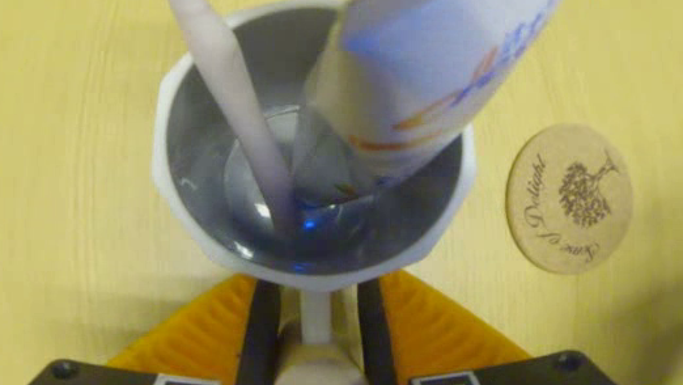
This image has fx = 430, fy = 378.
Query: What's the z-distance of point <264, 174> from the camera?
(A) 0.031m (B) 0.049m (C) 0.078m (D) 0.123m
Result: (D) 0.123m
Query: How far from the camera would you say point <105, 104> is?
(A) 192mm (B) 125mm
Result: (A) 192mm
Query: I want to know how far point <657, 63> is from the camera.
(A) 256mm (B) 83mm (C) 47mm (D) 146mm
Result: (A) 256mm
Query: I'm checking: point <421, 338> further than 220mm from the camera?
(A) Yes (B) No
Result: (B) No
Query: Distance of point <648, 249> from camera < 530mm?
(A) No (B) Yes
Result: (B) Yes
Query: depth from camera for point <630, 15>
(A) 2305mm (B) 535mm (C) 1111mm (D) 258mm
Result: (D) 258mm
